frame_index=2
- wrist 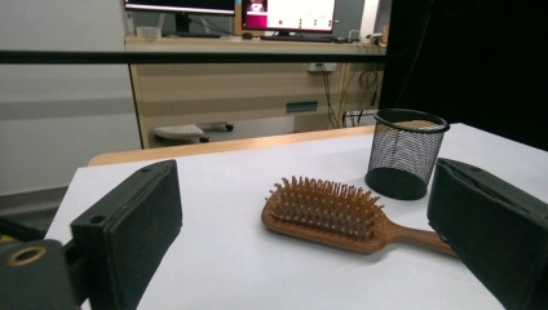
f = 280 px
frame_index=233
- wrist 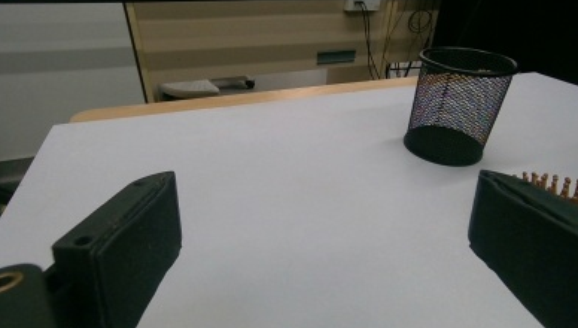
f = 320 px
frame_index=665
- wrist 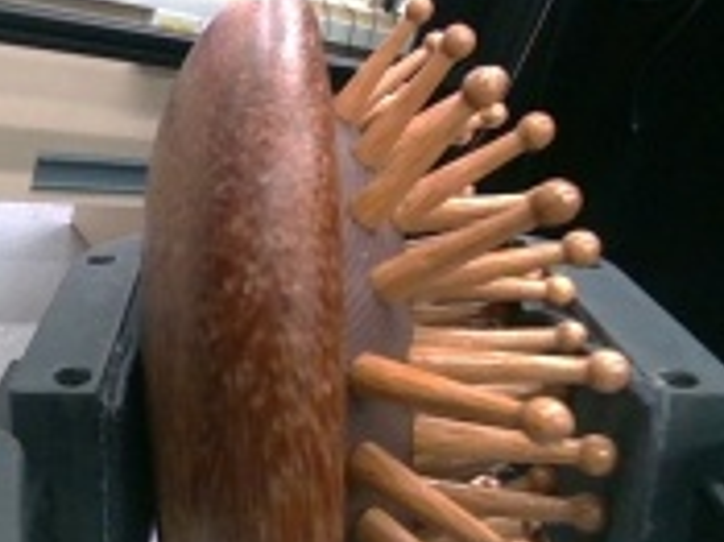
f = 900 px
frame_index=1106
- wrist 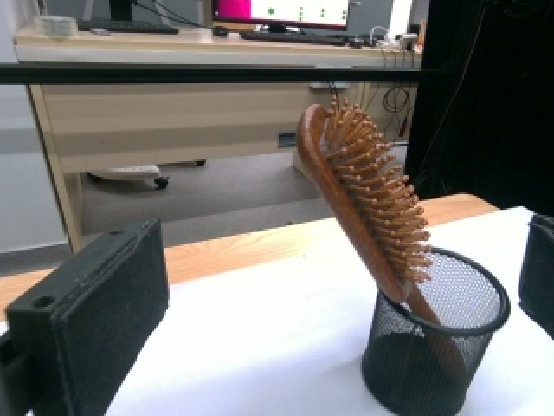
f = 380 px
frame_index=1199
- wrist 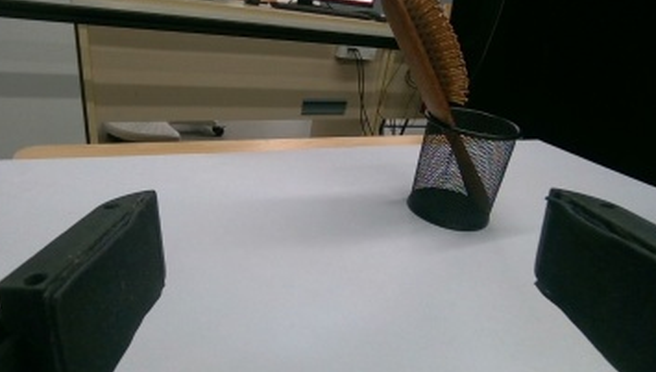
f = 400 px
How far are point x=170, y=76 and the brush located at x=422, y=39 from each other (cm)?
126.1 centimetres

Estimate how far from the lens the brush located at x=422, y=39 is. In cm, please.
33.1 centimetres

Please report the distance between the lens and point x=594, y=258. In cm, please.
8.0 centimetres

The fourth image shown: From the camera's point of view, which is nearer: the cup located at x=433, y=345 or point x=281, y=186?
the cup located at x=433, y=345

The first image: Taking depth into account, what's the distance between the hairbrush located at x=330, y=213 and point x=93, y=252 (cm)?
24.8 centimetres

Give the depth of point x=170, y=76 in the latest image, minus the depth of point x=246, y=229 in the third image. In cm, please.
131.3 centimetres

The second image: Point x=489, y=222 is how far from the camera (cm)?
8.5 centimetres

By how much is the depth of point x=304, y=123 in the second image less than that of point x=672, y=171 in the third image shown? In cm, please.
99.8 centimetres

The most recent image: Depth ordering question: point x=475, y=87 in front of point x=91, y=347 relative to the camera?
nope

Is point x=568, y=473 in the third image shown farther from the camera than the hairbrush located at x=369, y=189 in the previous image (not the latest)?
nope

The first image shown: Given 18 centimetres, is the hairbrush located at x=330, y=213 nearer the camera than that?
nope

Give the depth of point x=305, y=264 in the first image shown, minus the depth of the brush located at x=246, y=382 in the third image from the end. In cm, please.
18.5 centimetres

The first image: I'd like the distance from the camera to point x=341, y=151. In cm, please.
49.9 centimetres

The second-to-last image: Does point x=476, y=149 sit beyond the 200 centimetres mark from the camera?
nope

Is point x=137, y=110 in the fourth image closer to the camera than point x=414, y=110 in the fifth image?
yep

